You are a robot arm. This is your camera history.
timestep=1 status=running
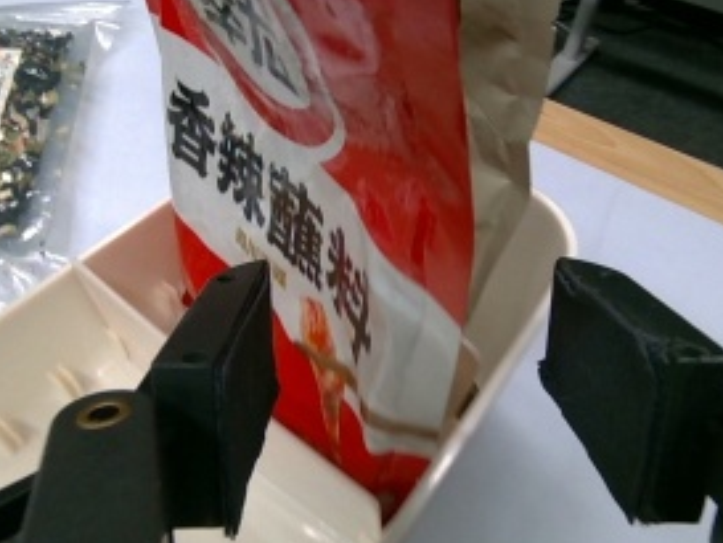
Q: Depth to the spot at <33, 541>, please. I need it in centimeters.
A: 5.0 cm
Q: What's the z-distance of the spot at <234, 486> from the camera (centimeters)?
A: 7.5 cm
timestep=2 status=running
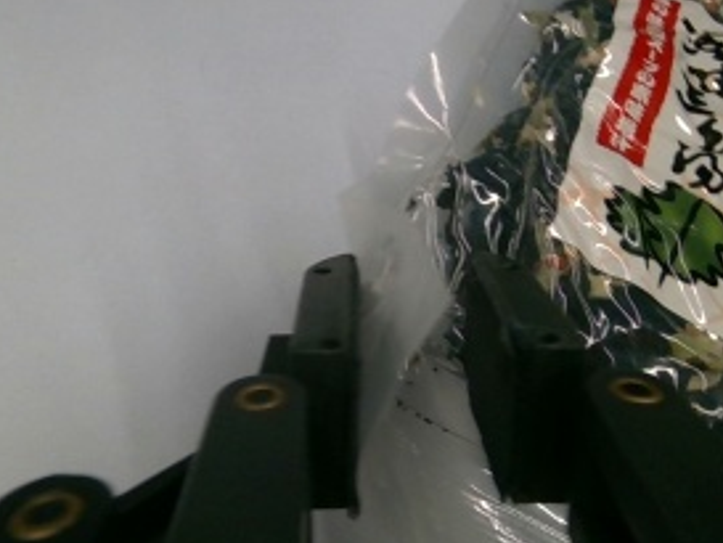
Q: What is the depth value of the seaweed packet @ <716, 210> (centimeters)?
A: 13.8 cm
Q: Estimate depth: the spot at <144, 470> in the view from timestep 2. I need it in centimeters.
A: 9.8 cm
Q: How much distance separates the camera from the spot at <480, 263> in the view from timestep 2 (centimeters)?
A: 9.0 cm
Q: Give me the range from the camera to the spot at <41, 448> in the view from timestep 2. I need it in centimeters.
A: 9.6 cm
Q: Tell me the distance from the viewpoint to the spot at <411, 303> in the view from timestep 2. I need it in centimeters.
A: 9.2 cm
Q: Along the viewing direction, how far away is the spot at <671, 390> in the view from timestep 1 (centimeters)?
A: 6.7 cm
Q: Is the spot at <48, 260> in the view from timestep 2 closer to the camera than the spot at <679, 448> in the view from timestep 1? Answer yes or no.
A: no
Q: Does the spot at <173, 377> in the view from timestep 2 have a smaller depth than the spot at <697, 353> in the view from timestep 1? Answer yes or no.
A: no
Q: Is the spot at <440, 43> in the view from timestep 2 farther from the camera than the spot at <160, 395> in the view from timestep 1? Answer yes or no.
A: yes
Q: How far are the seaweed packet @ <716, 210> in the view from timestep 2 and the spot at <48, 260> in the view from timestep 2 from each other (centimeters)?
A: 14.8 cm
